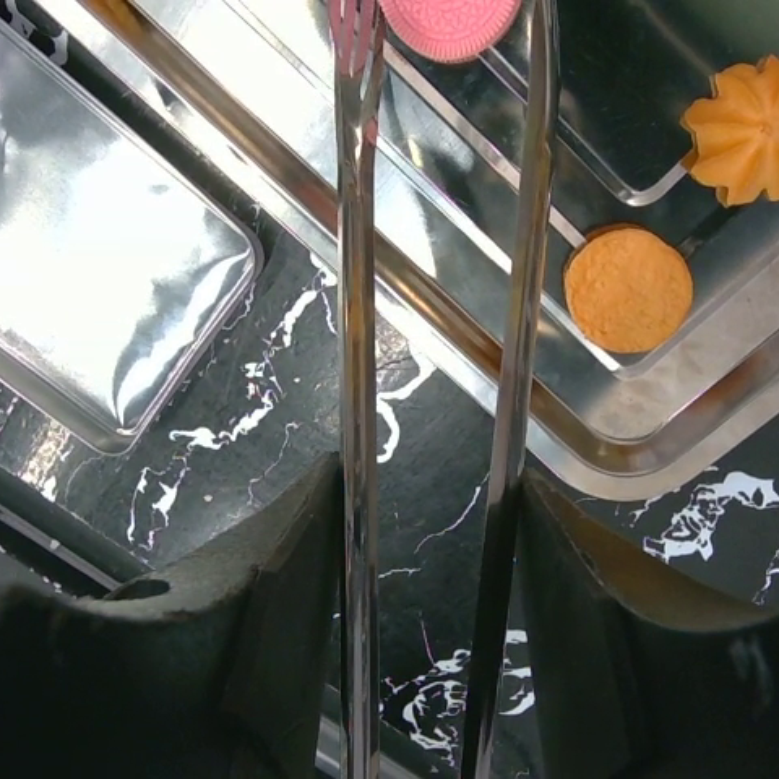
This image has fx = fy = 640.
If this photo were flipped upside down, would the round orange cookie at <628, 289> appear above the flower-shaped orange cookie at <757, 127>?
Answer:
yes
A robot computes the horizontal offset from the round orange cookie at <628, 289> to the flower-shaped orange cookie at <757, 127> in image pixels, with x increasing rightward. Is that offset negative or positive?
Answer:
positive
If every pixel's x is replaced by image width minus x, does the flower-shaped orange cookie at <757, 127> then sit to the left or right of the round orange cookie at <628, 289>?
Answer:
left
